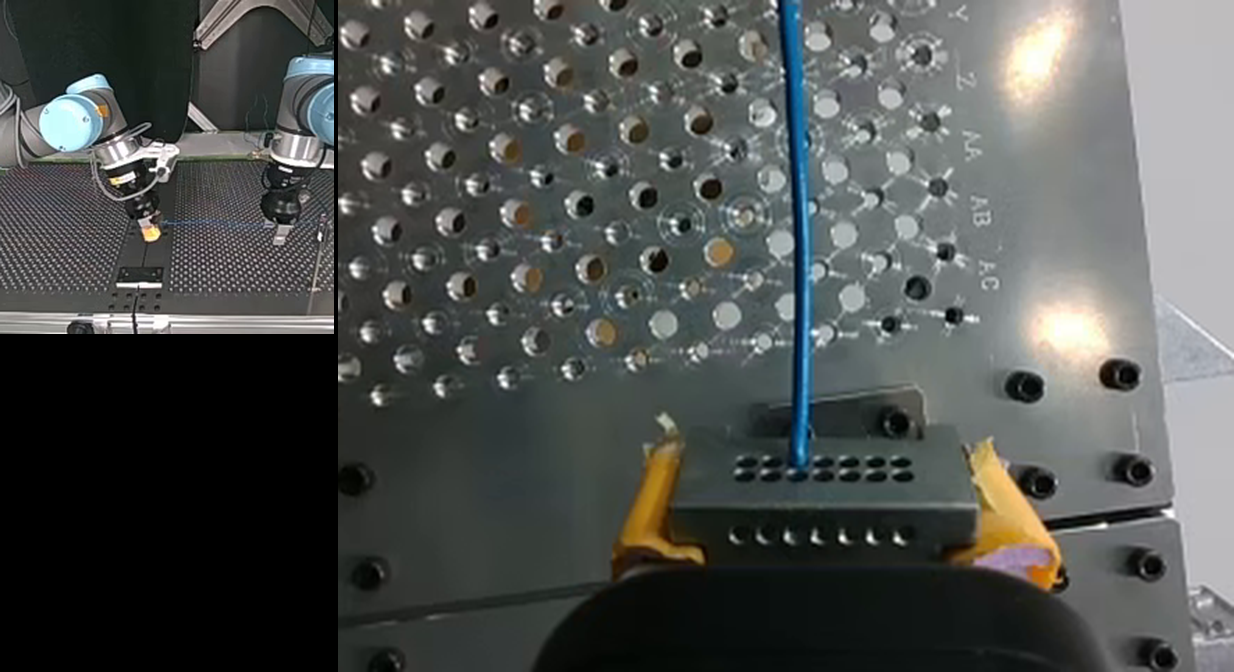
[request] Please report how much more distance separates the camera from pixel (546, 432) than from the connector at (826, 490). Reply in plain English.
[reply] From the camera, pixel (546, 432) is more distant than the connector at (826, 490) by 6.1 in.
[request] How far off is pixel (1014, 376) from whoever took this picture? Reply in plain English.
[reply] Pixel (1014, 376) has a depth from the camera of 10.3 in.
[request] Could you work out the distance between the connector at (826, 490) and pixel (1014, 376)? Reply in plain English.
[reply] The straight-line distance between the connector at (826, 490) and pixel (1014, 376) is 6.5 in.
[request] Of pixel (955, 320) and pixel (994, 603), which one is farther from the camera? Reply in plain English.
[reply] Between pixel (994, 603) and pixel (955, 320), the more distant from the lens is pixel (955, 320).
